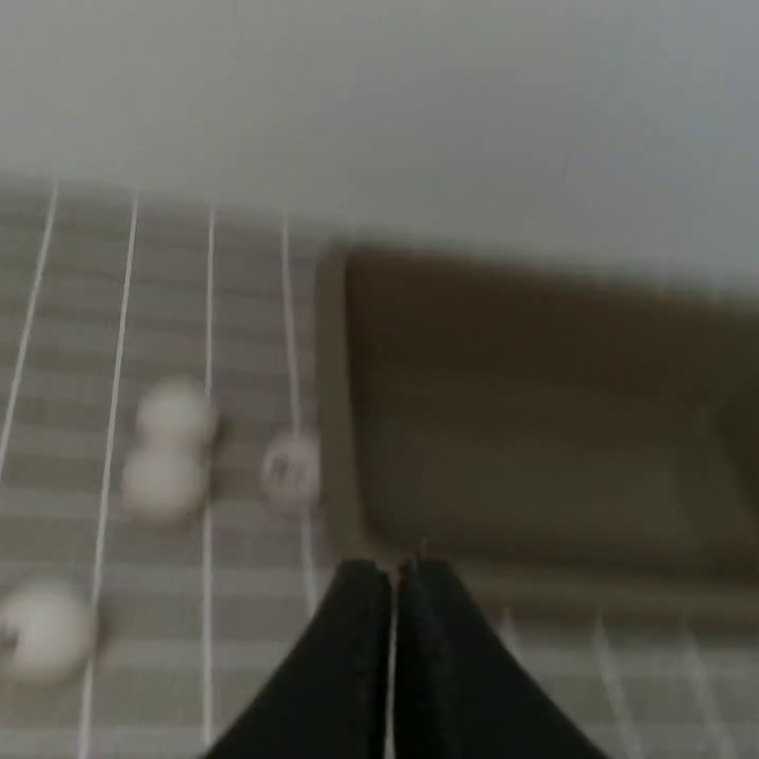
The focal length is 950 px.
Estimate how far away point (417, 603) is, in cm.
10.1
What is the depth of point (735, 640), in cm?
47.0
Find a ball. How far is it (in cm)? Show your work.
Location: (46, 615)
Edges: (33, 581), (57, 680)
Size in pixels = √((57 - 33)² + (680 - 581)²) = 102 px
Actual size ≈ 4.1 cm
Distance from the camera = focal length · actual size / size in pixels = 950 · 4.1 / 102 = 38.2 cm
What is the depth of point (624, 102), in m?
0.587
